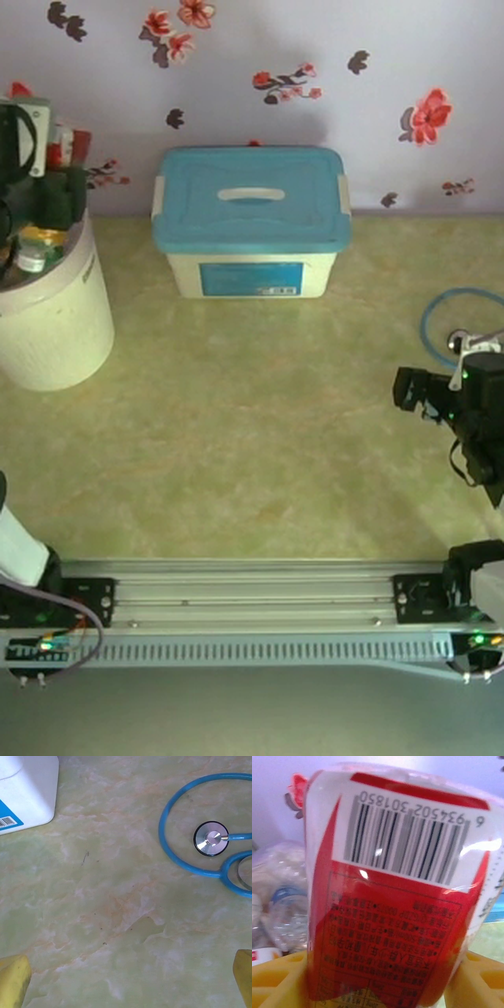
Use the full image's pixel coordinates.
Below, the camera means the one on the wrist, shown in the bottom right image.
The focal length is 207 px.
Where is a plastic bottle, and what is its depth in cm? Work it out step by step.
Location: (410, 903)
Opposite edges: (307, 882), (499, 892)
Size in pixels = sqrt((499 - 307)**2 + (892 - 882)**2) = 192 px
True size ~ 5.7 cm
Depth = focal length * true size / size in pixels = 207 * 5.7 / 192 = 6.1 cm
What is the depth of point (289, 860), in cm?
29.4
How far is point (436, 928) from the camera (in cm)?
6.0
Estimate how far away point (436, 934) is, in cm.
6.1
